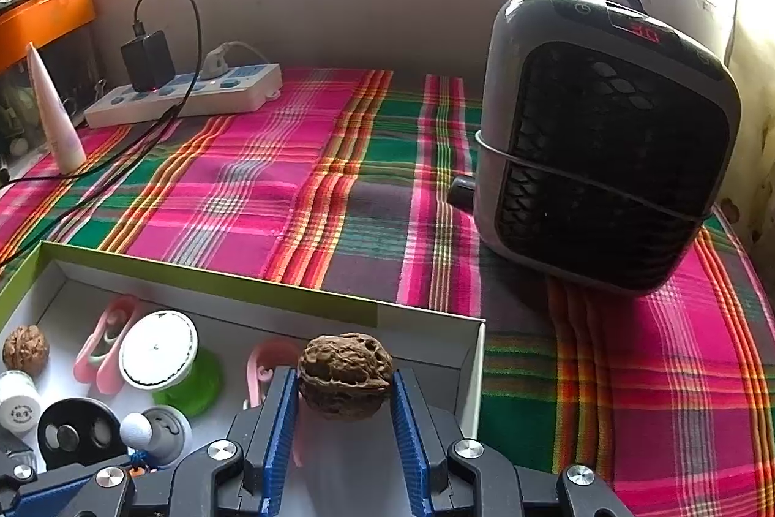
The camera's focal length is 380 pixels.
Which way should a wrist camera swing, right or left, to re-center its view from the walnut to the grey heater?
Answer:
right
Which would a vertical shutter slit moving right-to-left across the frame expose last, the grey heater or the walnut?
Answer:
the walnut
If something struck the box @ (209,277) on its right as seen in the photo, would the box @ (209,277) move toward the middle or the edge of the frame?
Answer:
the edge
